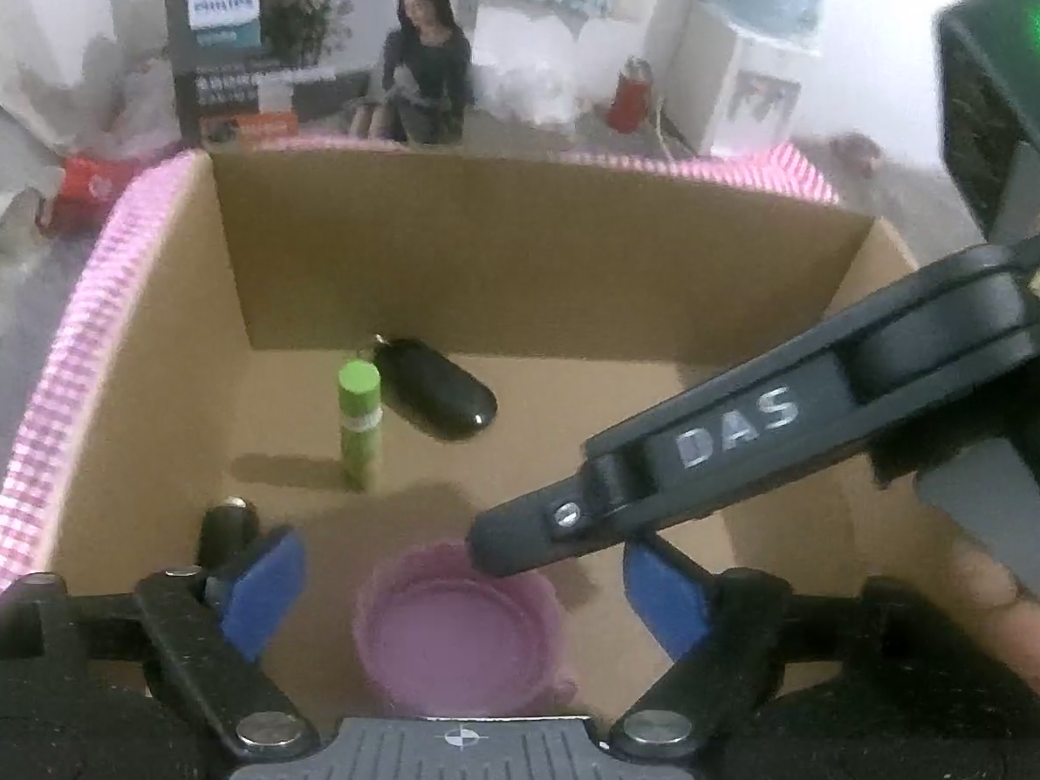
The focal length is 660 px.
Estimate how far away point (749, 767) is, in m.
0.051
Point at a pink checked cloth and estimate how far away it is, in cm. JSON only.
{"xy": [53, 405], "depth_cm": 26.8}
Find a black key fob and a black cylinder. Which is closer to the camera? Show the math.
Black key fob: at (435, 389), depth ≈ 28.6 cm
Black cylinder: at (223, 529), depth ≈ 22.2 cm
Depths: 22.2 < 28.6
Closer to the camera: black cylinder
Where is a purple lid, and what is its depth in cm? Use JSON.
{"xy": [463, 636], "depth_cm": 21.2}
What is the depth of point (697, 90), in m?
1.381
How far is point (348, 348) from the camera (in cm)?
31.0
